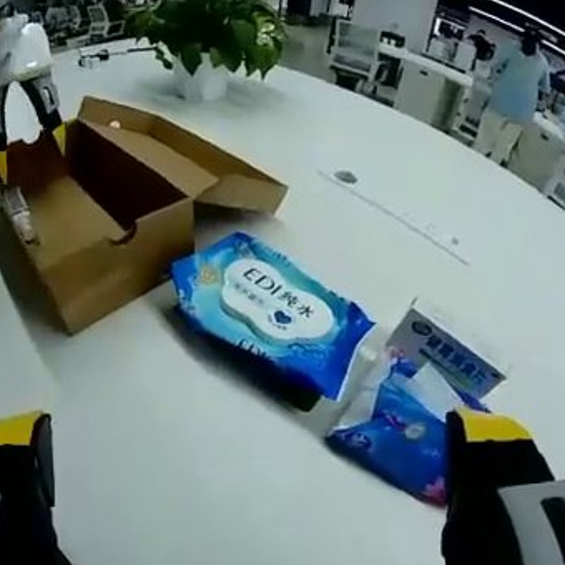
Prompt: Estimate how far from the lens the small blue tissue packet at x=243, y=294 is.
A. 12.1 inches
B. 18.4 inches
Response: A

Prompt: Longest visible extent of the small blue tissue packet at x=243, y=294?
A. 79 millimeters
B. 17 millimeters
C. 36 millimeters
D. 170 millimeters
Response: D

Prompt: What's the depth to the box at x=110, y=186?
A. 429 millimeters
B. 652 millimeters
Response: A

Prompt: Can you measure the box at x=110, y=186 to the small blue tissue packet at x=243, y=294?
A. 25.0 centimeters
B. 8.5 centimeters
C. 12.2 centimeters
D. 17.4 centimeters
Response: A

